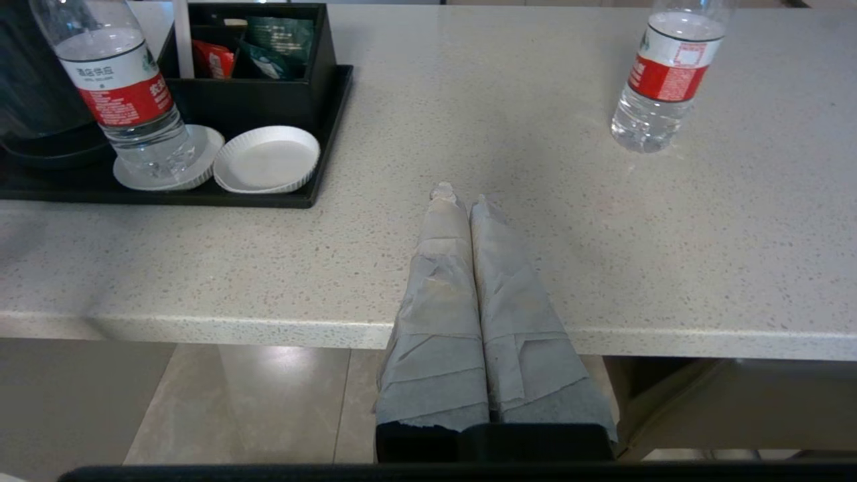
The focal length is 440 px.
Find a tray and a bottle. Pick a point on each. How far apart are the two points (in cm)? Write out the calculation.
Tray: pixel (84, 185), depth ~ 40.9 cm
Bottle: pixel (685, 31), depth ~ 35.7 cm
Difference in the image plane ~ 55.1 cm
Depth difference = 40.9 - 35.7 = 5.2 cm
Total distance = sqrt(difference in the image plane**2 + depth difference**2) = sqrt(55.1**2 + 5.2**2) = 55.3 cm
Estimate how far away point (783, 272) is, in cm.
33.2
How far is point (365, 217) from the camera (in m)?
0.386
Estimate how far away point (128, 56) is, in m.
0.344
